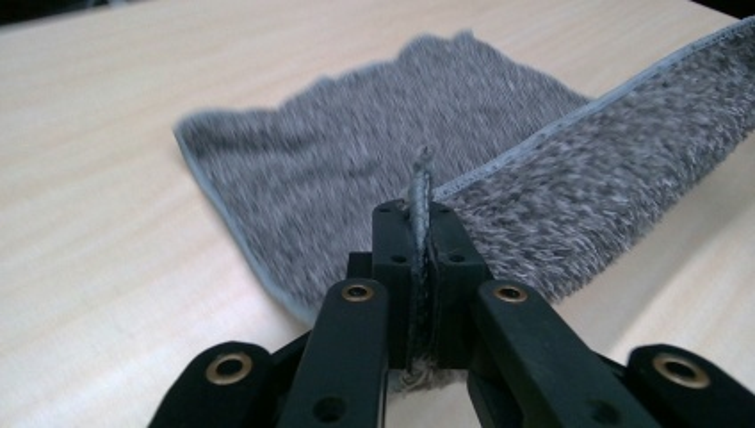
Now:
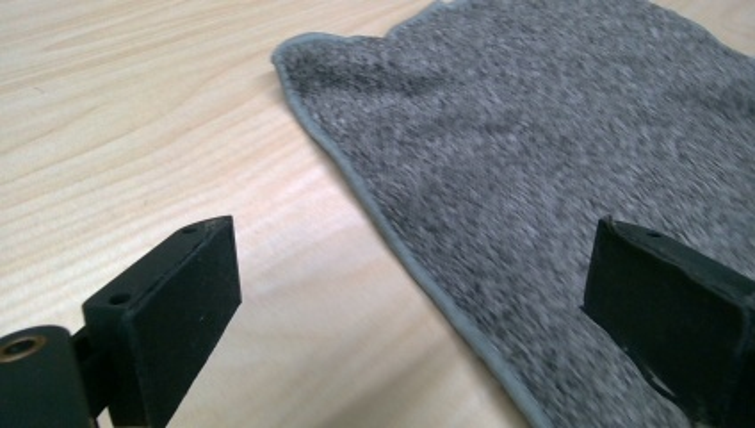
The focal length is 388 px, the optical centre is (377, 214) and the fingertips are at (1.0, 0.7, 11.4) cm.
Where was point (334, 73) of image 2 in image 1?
[225, 139]
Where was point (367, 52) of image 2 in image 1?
[254, 121]
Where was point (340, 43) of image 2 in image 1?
[232, 115]
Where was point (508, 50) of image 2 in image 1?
[380, 110]
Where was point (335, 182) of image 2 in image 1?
[219, 228]
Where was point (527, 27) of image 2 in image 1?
[401, 90]
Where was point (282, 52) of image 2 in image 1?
[180, 127]
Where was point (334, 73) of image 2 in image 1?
[225, 139]
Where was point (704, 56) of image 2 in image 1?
[551, 101]
